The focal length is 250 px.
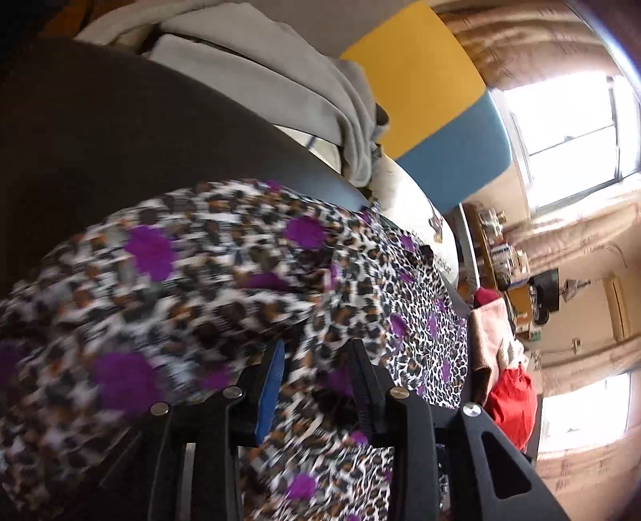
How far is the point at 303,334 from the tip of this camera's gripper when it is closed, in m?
0.011

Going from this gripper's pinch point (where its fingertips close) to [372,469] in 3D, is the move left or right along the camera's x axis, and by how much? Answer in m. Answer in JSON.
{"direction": "right", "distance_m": 0.047}

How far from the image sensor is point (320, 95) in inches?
14.89

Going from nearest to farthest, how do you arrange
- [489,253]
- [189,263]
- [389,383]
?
[389,383] < [189,263] < [489,253]

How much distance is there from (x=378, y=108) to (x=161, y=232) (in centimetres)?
63.1

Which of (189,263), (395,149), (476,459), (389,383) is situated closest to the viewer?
(476,459)

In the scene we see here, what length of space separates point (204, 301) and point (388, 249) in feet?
0.668

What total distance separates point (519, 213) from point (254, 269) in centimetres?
179.3

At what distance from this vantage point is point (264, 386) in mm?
81

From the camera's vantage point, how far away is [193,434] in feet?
0.200

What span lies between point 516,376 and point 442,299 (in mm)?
406

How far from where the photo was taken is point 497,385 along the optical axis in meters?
0.441

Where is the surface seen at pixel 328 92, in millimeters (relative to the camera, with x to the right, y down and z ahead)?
(26, -361, 385)

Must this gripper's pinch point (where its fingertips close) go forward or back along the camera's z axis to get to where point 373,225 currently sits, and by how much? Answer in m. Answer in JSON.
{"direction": "forward", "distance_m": 0.121}

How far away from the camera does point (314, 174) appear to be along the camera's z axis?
22.8cm

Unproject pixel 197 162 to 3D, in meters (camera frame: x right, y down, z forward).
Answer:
(-0.081, -0.080, 0.145)

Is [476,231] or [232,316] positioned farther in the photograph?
[476,231]

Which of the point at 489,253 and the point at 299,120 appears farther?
the point at 489,253

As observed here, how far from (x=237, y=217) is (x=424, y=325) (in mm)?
246

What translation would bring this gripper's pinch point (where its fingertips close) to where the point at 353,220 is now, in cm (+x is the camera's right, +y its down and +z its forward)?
(3.3, -8.6, 8.2)

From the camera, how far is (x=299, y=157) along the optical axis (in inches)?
8.65

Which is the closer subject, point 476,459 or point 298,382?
point 476,459

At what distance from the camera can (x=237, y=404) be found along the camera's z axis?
7.3cm

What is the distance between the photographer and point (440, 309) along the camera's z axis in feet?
1.068

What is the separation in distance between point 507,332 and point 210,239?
0.757 metres

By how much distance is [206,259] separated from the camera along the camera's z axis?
12.0 cm

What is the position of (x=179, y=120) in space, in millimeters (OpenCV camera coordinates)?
(-103, -119, 139)
